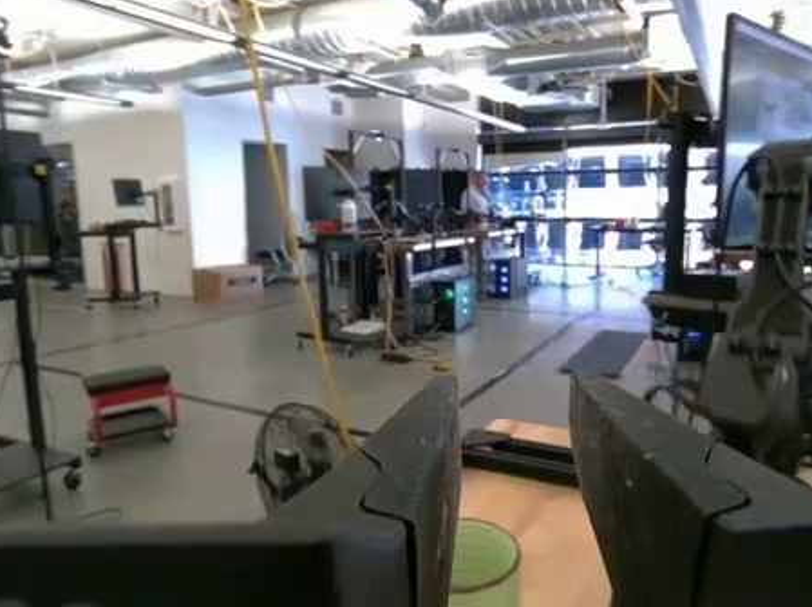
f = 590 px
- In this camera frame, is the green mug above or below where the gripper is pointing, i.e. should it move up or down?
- down
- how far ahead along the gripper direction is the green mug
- ~9.6 in
